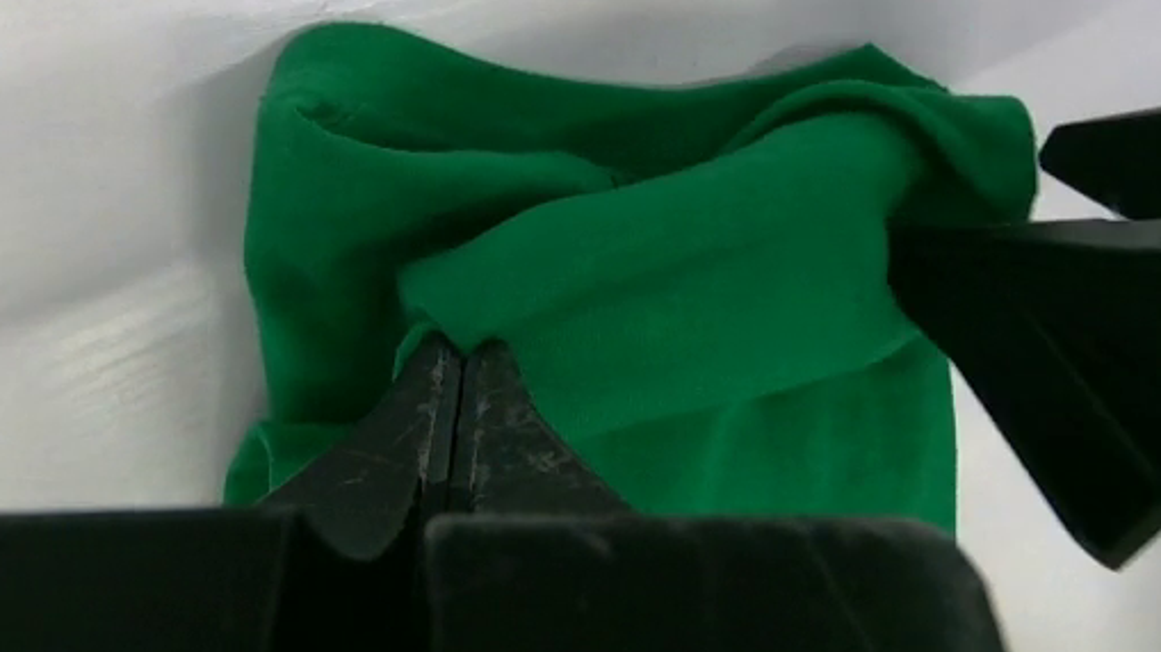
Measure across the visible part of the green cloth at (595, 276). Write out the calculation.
Actual size ≈ 13.4 cm
Edge pixels: (247, 262), (887, 288)
Apparent size = sqrt((887 - 247)^2 + (288 - 262)^2) = 641 px
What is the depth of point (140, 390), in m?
0.177
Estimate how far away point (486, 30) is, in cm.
18.7
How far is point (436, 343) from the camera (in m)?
0.134
